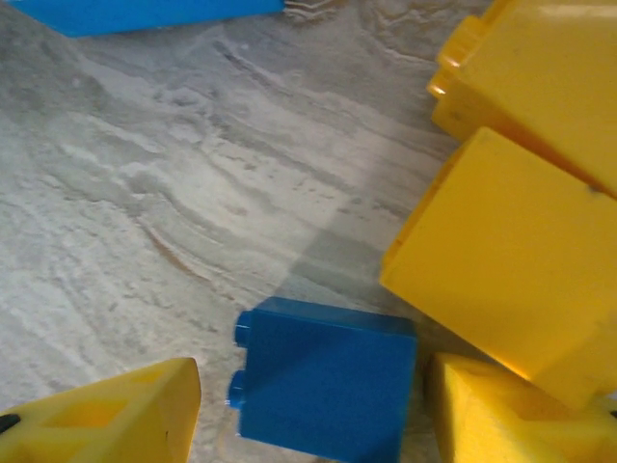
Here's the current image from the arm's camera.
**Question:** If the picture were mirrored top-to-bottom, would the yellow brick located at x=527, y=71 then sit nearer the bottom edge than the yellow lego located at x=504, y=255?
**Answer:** yes

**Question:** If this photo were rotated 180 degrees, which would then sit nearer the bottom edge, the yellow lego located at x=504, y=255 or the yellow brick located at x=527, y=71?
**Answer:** the yellow brick

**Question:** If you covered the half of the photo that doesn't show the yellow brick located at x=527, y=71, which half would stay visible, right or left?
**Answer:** right

